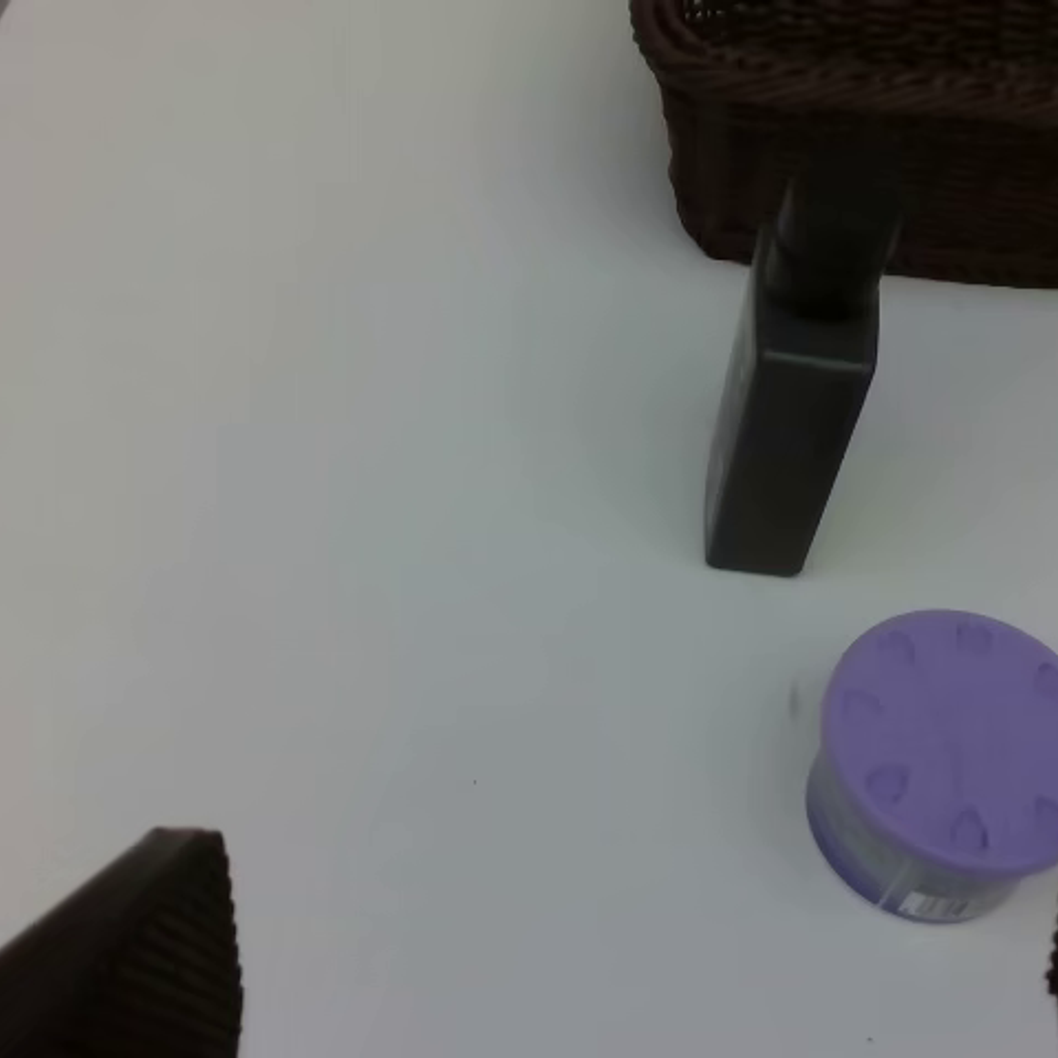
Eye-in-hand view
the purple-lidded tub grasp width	8.4cm
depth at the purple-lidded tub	34.9cm
